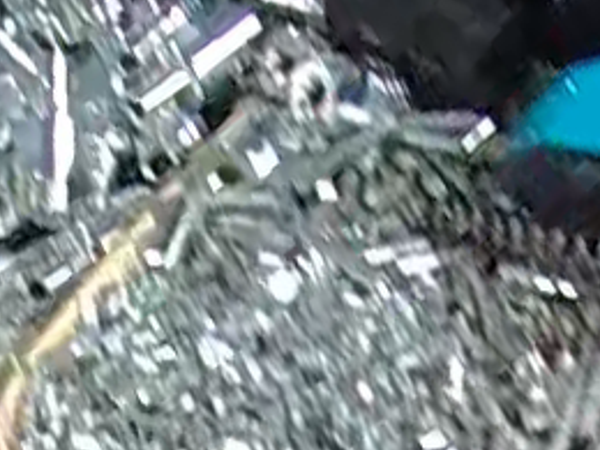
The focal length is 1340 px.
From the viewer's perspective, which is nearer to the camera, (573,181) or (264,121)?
(573,181)

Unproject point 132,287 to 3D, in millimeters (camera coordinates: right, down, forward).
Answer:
(-44, 16, 350)

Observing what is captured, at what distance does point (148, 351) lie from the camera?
1.079 feet

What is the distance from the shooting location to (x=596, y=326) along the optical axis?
0.32 meters

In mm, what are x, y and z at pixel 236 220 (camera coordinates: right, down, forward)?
(-18, -1, 372)

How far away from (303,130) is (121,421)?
12.4cm

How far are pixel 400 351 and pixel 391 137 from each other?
0.09 meters

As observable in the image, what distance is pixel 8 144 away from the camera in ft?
1.43

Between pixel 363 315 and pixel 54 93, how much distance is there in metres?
0.14

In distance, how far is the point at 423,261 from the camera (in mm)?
358

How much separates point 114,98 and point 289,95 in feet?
0.21

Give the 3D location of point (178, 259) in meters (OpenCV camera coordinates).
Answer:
(-0.033, 0.009, 0.361)

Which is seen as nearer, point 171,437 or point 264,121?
point 171,437

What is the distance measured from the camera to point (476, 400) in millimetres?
309

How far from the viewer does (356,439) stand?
0.991 feet

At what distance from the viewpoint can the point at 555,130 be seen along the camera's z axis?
1.140 ft

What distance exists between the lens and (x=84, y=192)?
41.9 cm

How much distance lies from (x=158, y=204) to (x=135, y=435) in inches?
3.65

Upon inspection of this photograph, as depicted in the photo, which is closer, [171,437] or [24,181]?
[171,437]

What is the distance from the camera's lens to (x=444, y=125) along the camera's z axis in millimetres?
405

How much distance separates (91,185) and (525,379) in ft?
0.55
